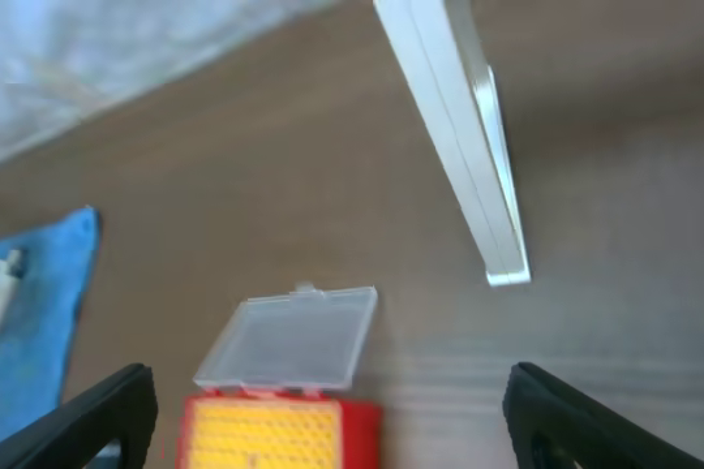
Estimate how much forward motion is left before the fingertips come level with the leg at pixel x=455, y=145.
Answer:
Moving straight along its axis, the tool tip reaches the level of the leg at pixel x=455, y=145 after 0.11 meters.
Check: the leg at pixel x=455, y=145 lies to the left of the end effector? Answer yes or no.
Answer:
no
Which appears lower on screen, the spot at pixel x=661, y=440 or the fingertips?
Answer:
The spot at pixel x=661, y=440 is lower in the frame.
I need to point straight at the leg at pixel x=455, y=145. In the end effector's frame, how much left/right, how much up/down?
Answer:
Aligning the claw with the leg at pixel x=455, y=145 in the gripper frame takes 0.05 meters to the right and 0.02 meters up.
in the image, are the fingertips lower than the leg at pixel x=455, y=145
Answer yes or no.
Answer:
Yes.
